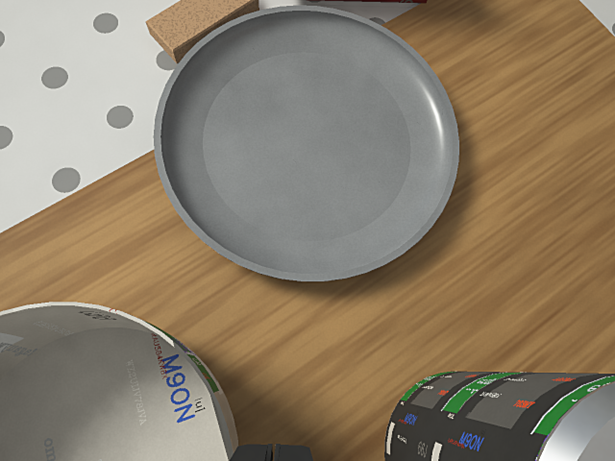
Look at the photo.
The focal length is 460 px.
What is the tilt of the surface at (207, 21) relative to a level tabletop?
2 deg
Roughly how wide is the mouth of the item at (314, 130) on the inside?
0.141 m
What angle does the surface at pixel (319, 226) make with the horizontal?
0 deg
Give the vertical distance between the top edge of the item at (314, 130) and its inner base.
0.011 m
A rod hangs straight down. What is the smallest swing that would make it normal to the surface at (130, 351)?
0 deg
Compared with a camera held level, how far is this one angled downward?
73 deg
